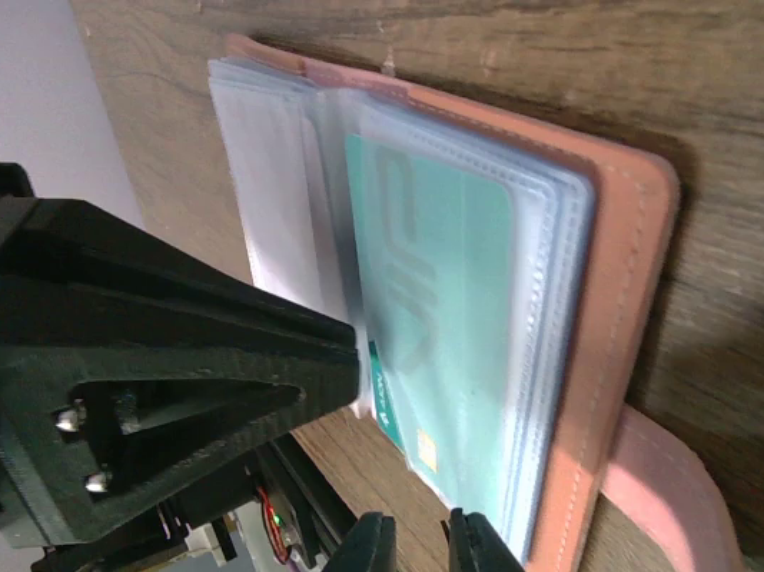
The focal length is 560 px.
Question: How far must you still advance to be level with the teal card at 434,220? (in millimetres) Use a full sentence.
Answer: The approach depth from the fingertips to the teal card at 434,220 is about 35 mm.

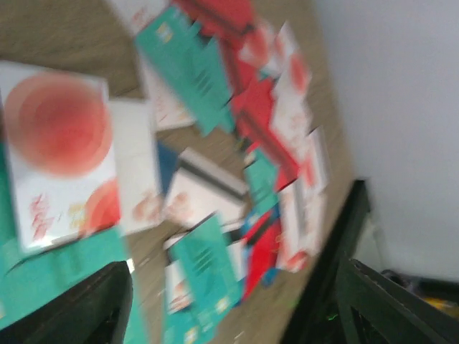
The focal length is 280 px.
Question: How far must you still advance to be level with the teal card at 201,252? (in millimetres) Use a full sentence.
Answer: The approach depth from the fingertips to the teal card at 201,252 is about 108 mm.

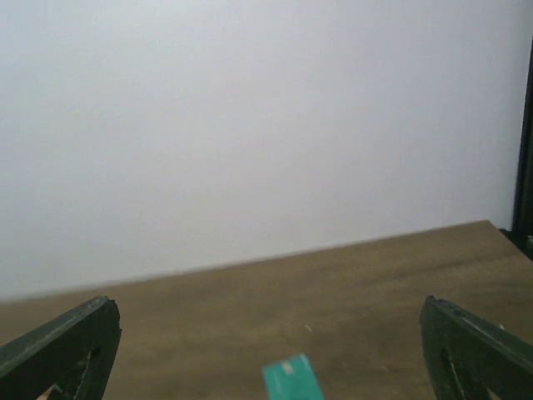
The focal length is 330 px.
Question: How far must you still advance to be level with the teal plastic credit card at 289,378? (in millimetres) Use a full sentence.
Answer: The approach depth from the fingertips to the teal plastic credit card at 289,378 is about 172 mm.

